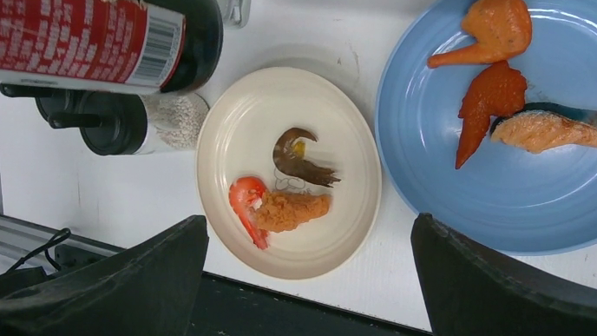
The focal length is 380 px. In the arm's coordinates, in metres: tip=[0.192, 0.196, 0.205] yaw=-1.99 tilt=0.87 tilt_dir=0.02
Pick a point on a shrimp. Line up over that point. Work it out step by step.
Shrimp: at (290, 163)
Where the gripper would land: (408, 175)
Gap right in the image ~ -0.114 m
Gap up in the image ~ 0.005 m
Image right, in the arm's axes = (cos(yaw), sin(yaw)) = (cos(-1.99), sin(-1.99)) = (-0.407, -0.913)
Image up, in the arm's axes = (-sin(yaw), cos(yaw)) = (0.913, -0.407)
Move = gap right * image right + gap up * image up = -0.114 * (-0.407, -0.913) + 0.005 * (0.913, -0.407) = (0.051, 0.102) m
Target = tip + move = (0.192, 0.196) + (0.051, 0.102) = (0.243, 0.298) m
Distance to move = sqrt(0.051**2 + 0.102**2) = 0.114 m
Lined up before the move (within 0.02 m)? 0.114 >= 0.02, so no
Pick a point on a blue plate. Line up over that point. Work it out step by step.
Blue plate: at (543, 203)
Where the gripper would land: (408, 175)
Gap right in the image ~ 0.096 m
Gap up in the image ~ -0.017 m
Image right, in the arm's axes = (cos(yaw), sin(yaw)) = (cos(-1.99), sin(-1.99)) = (-0.407, -0.913)
Image up, in the arm's axes = (-sin(yaw), cos(yaw)) = (0.913, -0.407)
Move = gap right * image right + gap up * image up = 0.096 * (-0.407, -0.913) + (-0.017) * (0.913, -0.407) = (-0.055, -0.081) m
Target = tip + move = (0.192, 0.196) + (-0.055, -0.081) = (0.137, 0.115) m
Distance to move = sqrt((-0.055)**2 + (-0.081)**2) = 0.098 m
Lined up before the move (within 0.02 m)? 0.098 >= 0.02, so no
